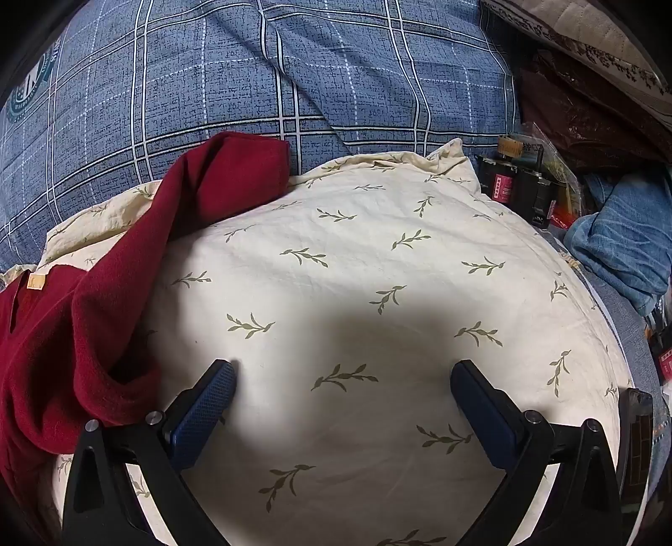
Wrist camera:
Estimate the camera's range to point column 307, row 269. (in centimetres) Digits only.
14.8
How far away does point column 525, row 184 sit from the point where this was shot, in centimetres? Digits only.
22.5
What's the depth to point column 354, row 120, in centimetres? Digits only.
21.2
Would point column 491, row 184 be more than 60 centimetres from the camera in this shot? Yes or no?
no
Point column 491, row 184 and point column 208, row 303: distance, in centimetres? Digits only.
33.0
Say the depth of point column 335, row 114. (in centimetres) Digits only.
20.4
